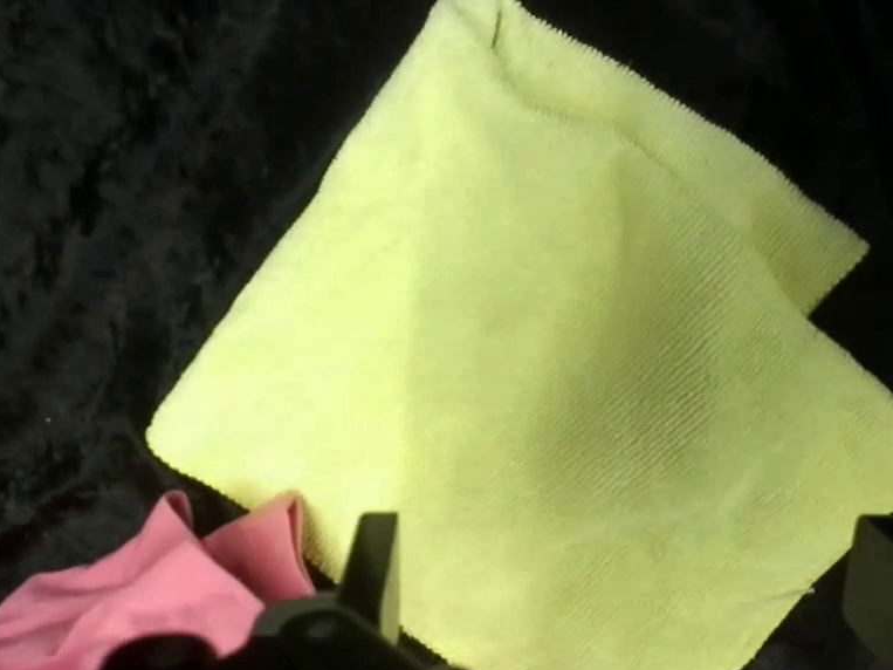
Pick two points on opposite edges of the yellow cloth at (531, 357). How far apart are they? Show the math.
Real size ≈ 18.4 cm
Edges: (309, 204), (831, 565)
Size in pixels = √((831 - 309)² + (565 - 204)²) = 635 px
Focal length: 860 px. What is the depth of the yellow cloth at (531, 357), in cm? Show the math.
Distance from the camera = focal length · real size / size in pixels = 860 · 18.4 / 635 = 24.9 cm
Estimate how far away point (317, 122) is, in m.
0.262
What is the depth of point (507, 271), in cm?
24.5
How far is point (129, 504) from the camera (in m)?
0.287
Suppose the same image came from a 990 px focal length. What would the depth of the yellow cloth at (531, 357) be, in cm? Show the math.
Distance from the camera = focal length · real size / size in pixels = 990 · 18.4 / 635 = 28.7 cm
